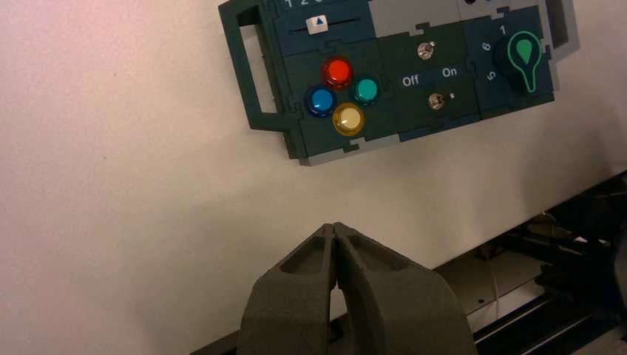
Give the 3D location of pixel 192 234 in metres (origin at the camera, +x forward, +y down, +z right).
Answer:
(0.391, 0.069, -0.148)

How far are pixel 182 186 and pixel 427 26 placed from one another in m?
0.332

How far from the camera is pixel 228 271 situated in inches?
15.83

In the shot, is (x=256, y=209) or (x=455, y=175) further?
(x=455, y=175)

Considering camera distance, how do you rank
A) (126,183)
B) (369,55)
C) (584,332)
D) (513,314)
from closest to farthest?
(369,55)
(126,183)
(584,332)
(513,314)

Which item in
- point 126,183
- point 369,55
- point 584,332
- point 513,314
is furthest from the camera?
point 513,314

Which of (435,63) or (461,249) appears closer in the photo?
(435,63)

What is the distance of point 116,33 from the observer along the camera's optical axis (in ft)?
1.189

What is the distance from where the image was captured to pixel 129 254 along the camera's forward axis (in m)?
0.380

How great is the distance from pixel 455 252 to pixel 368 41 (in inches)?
12.59

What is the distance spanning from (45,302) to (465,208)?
1.793ft

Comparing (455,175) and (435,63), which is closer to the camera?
(435,63)

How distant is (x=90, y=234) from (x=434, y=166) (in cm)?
44.3

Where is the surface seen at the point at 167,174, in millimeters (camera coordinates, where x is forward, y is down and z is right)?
(380, -3, -174)

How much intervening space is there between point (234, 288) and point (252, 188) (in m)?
0.130

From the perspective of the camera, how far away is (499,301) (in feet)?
1.884

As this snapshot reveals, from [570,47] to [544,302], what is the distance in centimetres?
36.3

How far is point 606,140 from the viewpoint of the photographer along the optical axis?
0.494 metres

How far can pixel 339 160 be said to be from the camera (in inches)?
16.50

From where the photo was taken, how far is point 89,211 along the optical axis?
14.50 inches

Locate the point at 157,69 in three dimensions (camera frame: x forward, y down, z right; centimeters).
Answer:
(37.2, -12.7, -18.3)

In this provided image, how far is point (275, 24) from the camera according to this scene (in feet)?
1.020

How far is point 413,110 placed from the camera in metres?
0.343
